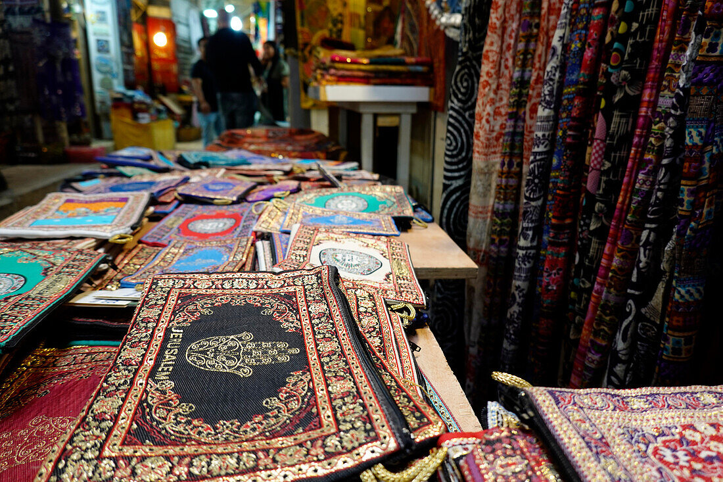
<question>Guess how far the embroidered textile pouch at (358, 261) is from the lens. Round it.</question>
<answer>81 centimeters</answer>
<question>Does the zipper on pouch at (371, 371) or the folded textile stack at (279, 143) sit farther from the camera?</question>
<answer>the folded textile stack</answer>
<question>I'd like the distance from the camera to the surface at (387, 87). Round it.</question>
<answer>167 centimeters</answer>
<question>What is the depth value of the yellow plastic crate at (143, 133)? Round it.</question>
<answer>429 centimeters</answer>
<question>Quick check: how far is the surface at (564, 193) from the folded textile stack at (279, 143)? Round it.</question>
<answer>141 centimeters</answer>
<question>please estimate depth for the surface at (116, 405)
Round it.</question>
<answer>49 centimeters</answer>
<question>From where this photo was taken, how far away is the surface at (564, 193)? Round it.</question>
<answer>91 centimeters</answer>
<question>Tell me how far it is between the surface at (387, 87) and the yellow plastic crate at (143, 133). Round it.</question>
<answer>314 centimeters</answer>
